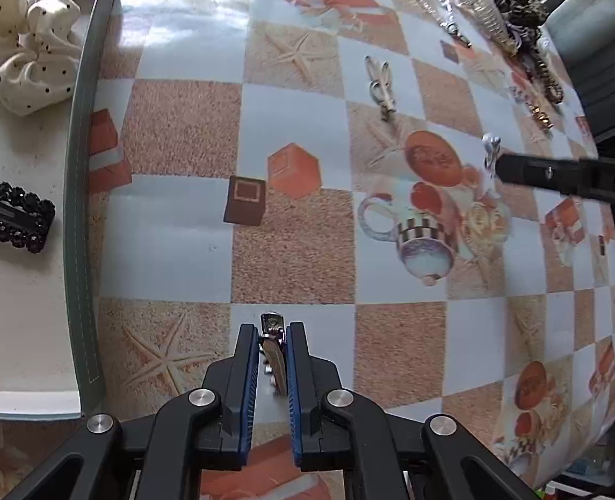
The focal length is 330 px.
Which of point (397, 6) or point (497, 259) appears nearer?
point (497, 259)

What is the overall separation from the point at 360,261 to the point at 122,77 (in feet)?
0.58

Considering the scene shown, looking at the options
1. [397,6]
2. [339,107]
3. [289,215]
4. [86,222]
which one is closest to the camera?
[86,222]

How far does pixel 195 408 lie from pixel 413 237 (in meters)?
0.16

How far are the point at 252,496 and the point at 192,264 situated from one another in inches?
5.06

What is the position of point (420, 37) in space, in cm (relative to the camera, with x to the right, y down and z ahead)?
(10.7, -18.9, 24.2)

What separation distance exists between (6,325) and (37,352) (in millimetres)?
23

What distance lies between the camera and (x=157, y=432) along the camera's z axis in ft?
0.20

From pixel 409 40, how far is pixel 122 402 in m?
0.33

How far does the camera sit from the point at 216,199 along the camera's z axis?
16.3cm

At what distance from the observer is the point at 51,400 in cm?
11.0

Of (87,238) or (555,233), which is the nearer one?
(87,238)

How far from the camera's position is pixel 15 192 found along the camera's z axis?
117 mm

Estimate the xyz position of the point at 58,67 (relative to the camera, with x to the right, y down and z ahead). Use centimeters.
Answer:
(-13.8, -10.5, 12.7)

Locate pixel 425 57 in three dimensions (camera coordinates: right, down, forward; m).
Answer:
(0.105, -0.162, 0.237)

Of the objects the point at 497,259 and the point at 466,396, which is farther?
the point at 497,259

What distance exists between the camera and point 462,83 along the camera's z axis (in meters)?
0.25

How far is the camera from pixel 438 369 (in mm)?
188

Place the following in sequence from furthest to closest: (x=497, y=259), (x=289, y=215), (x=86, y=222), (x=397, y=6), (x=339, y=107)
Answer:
1. (x=397, y=6)
2. (x=497, y=259)
3. (x=339, y=107)
4. (x=289, y=215)
5. (x=86, y=222)

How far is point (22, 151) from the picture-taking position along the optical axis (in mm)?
126

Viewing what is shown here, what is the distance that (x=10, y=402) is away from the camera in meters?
0.10

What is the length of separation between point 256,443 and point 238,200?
12.6 centimetres

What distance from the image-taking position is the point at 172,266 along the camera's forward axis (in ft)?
0.49
